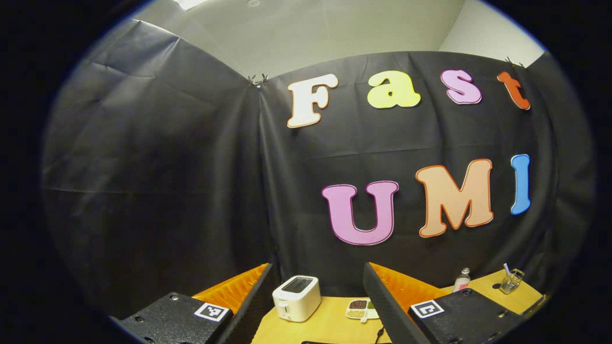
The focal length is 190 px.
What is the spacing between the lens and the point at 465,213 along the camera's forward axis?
19.34 inches

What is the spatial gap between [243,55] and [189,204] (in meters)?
1.567

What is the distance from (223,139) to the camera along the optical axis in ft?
2.188

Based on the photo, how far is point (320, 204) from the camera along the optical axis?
758 mm

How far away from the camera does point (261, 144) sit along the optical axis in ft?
2.949

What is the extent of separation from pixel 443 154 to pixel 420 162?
102 mm

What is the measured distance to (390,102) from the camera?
652 millimetres

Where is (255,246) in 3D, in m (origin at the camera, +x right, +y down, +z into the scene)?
(-0.216, 0.354, 0.713)

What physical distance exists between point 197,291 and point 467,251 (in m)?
0.999

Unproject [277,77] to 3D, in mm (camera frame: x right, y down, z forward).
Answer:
(-167, -608, 928)

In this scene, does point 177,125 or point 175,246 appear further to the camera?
point 177,125

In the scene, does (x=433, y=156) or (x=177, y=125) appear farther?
(x=433, y=156)

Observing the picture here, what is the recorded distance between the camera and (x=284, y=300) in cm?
48.9

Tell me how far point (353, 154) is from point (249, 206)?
1.596 feet

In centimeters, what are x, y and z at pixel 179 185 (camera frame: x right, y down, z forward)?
(-37.6, 3.8, 46.2)

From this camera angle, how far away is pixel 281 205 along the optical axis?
84.0 cm

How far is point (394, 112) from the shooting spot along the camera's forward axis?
2.120 feet

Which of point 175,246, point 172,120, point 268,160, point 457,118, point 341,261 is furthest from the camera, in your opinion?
point 268,160

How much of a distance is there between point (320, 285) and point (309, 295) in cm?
22.0

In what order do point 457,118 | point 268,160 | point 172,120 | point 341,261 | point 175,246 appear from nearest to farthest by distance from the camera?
point 175,246
point 172,120
point 457,118
point 341,261
point 268,160

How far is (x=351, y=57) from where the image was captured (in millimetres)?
747

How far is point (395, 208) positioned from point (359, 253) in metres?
0.257

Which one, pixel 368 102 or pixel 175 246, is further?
pixel 368 102
